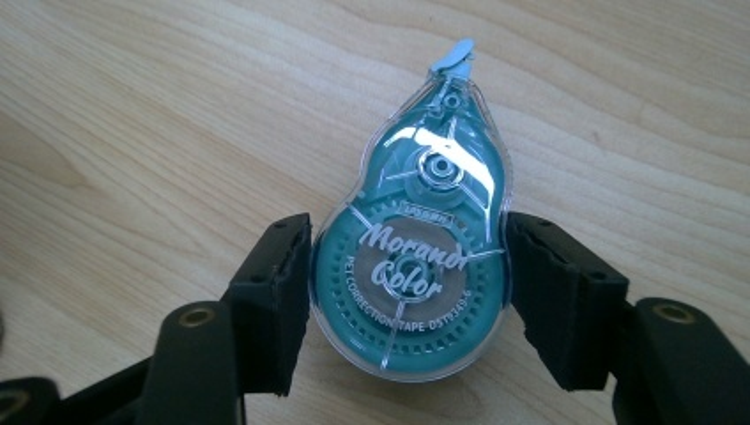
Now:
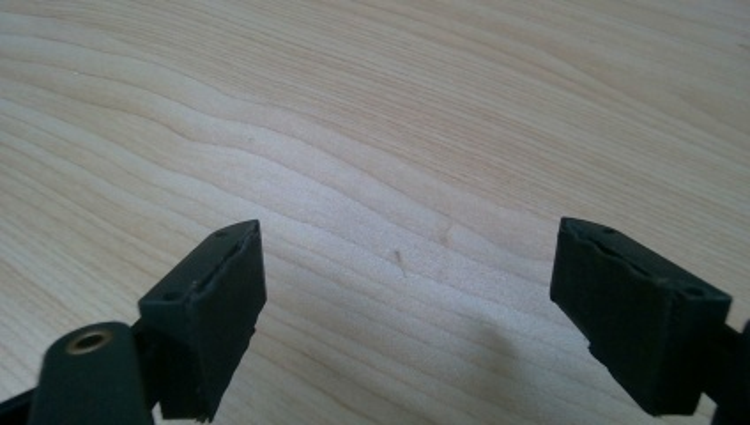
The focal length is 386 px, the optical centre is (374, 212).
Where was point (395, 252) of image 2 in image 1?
[593, 133]
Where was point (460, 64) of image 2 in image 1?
out of view
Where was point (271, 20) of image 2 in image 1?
out of view
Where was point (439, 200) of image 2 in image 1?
[630, 80]
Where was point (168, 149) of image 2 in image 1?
[352, 33]
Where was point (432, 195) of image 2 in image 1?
[622, 75]
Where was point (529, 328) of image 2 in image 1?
[721, 199]
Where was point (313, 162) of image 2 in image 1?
[500, 42]
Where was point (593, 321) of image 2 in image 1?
on the gripper
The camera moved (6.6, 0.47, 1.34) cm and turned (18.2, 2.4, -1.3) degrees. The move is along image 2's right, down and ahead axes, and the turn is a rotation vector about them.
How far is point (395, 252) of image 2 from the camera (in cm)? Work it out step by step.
In image 1: (593, 133)
Lens distortion: small
With the camera's turn undone = (593, 133) rotated by (-18.2, -2.4, 1.3) degrees = (570, 262)
Parallax in x = 570 − 395 = 175 px
Pixels from centre = 570 − 374 = 196 px
Depth = (focal length × move right − pixels from centre × move ahead) / parallax = (386 × 6.6 − 196 × 1.34) / 175 = (2547.6 − 262.64) / 175 = 2284.96 / 175 = 13.1 cm
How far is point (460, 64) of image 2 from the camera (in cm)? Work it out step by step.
In image 1: out of view, so can't triangulate
Estimated depth ≈ 18.1 cm
